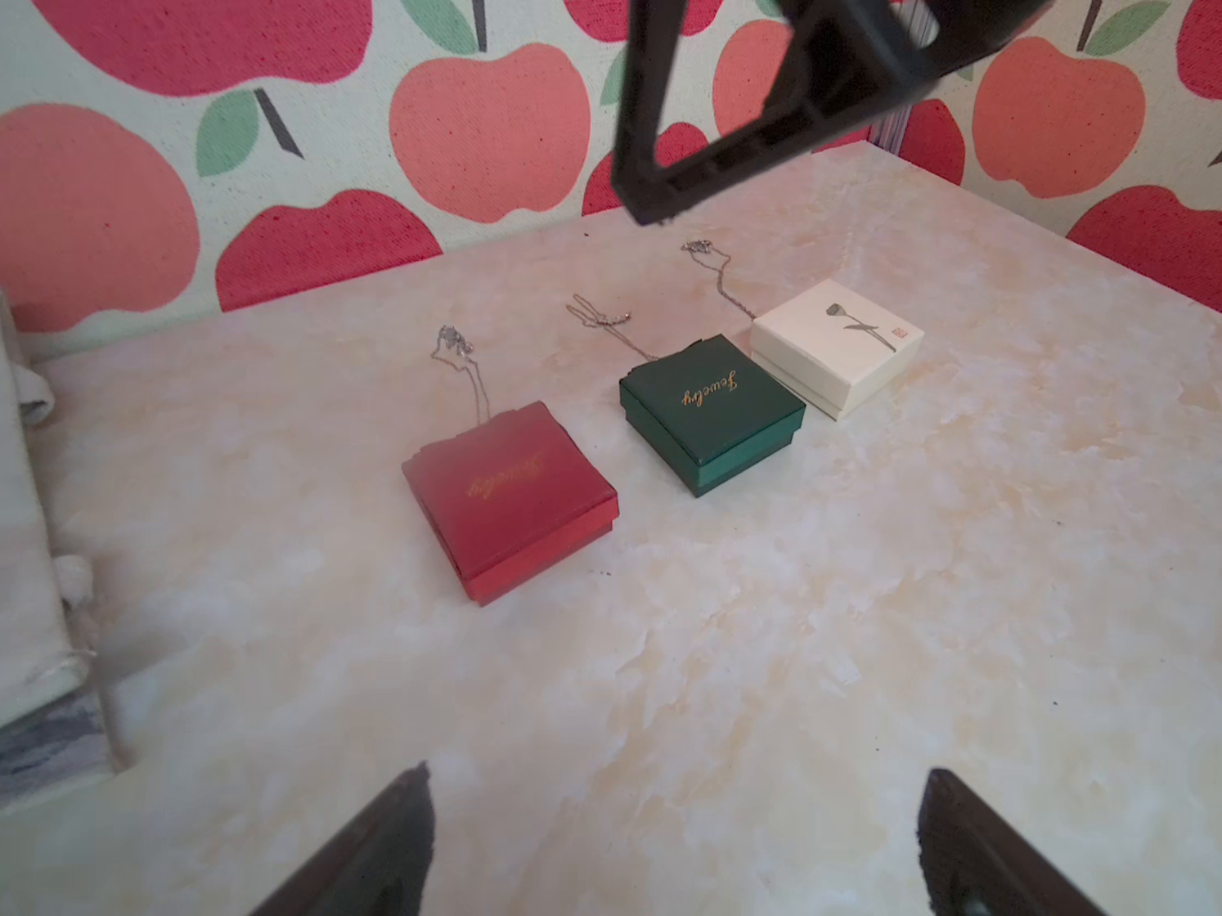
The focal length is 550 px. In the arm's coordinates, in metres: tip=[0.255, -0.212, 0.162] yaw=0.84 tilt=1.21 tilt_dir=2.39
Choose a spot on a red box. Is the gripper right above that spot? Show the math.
Red box: pixel (513, 496)
Where the gripper would land: (663, 911)
Error right in the image ≈ -0.081 m
Error up in the image ≈ 0.160 m
Image right, in the arm's axes = (cos(yaw), sin(yaw)) = (cos(0.84), sin(0.84)) = (0.667, 0.745)
Image up, in the arm's axes = (-sin(yaw), cos(yaw)) = (-0.745, 0.667)
Move = error right × image right + error up × image up = -0.081 × (0.667, 0.745) + 0.160 × (-0.745, 0.667) = (-0.173, 0.046) m
Goal = tip + move = (0.255, -0.212) + (-0.173, 0.046) = (0.082, -0.166) m
Distance to move = √((-0.173)² + 0.046²) = 0.179 m
Lined up (within 0.02 m)? 0.179 ≥ 0.02, so no
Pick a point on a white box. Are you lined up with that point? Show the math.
White box: pixel (834, 345)
Where the gripper would land: (663, 911)
Error right in the image ≈ 0.113 m
Error up in the image ≈ 0.291 m
Image right, in the arm's axes = (cos(yaw), sin(yaw)) = (cos(0.84), sin(0.84)) = (0.667, 0.745)
Image up, in the arm's axes = (-sin(yaw), cos(yaw)) = (-0.745, 0.667)
Move = error right × image right + error up × image up = 0.113 × (0.667, 0.745) + 0.291 × (-0.745, 0.667) = (-0.141, 0.278) m
Goal = tip + move = (0.255, -0.212) + (-0.141, 0.278) = (0.114, 0.066) m
Distance to move = √((-0.141)² + 0.278²) = 0.312 m
Lined up (within 0.02 m)? 0.312 ≥ 0.02, so no
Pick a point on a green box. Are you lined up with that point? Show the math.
Green box: pixel (715, 414)
Where the gripper would land: (663, 911)
Error right in the image ≈ 0.027 m
Error up in the image ≈ 0.222 m
Image right, in the arm's axes = (cos(yaw), sin(yaw)) = (cos(0.84), sin(0.84)) = (0.667, 0.745)
Image up, in the arm's axes = (-sin(yaw), cos(yaw)) = (-0.745, 0.667)
Move = error right × image right + error up × image up = 0.027 × (0.667, 0.745) + 0.222 × (-0.745, 0.667) = (-0.147, 0.168) m
Goal = tip + move = (0.255, -0.212) + (-0.147, 0.168) = (0.108, -0.044) m
Distance to move = √((-0.147)² + 0.168²) = 0.223 m
Lined up (within 0.02 m)? 0.223 ≥ 0.02, so no
